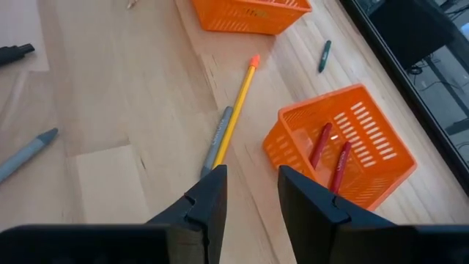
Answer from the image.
side offset from the fingertips to the grey crayon located at (45, 138) = 5.7 inches to the left
EE-frame vertical error the yellow pencil = 1.4 inches up
remaining gripper advance to the yellow pencil = 8.5 inches
lens-to-grey crayon located at (45, 138) distance = 6.7 inches
